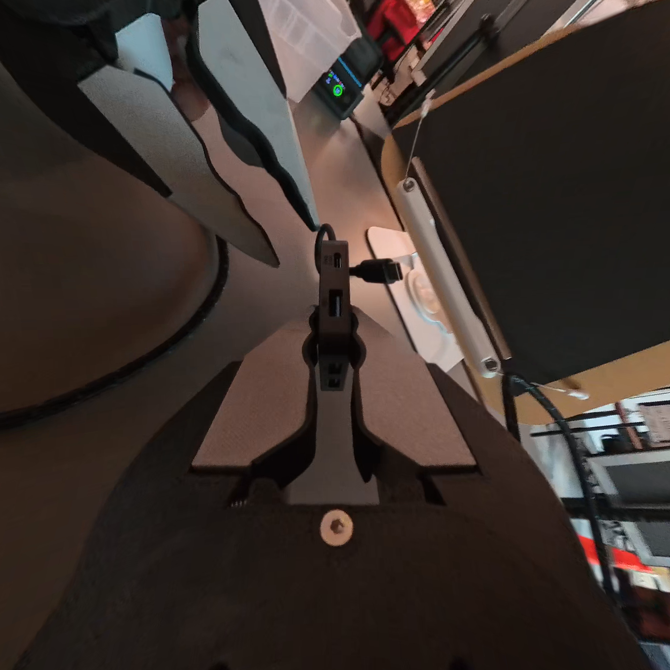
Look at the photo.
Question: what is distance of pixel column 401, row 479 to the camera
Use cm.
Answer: 6.6 centimeters

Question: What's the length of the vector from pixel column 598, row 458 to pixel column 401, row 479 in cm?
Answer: 82.4 centimeters

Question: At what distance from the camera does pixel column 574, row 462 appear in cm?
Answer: 23.5 centimeters

